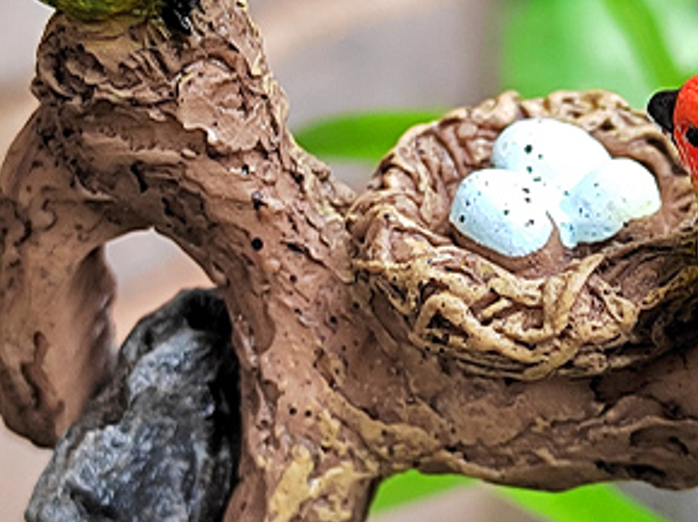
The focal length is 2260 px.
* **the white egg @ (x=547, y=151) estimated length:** 1.0 centimetres
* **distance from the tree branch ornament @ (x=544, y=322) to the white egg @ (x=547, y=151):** 1.8 centimetres
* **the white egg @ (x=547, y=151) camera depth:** 20.4 centimetres
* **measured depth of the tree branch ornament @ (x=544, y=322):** 19.5 centimetres
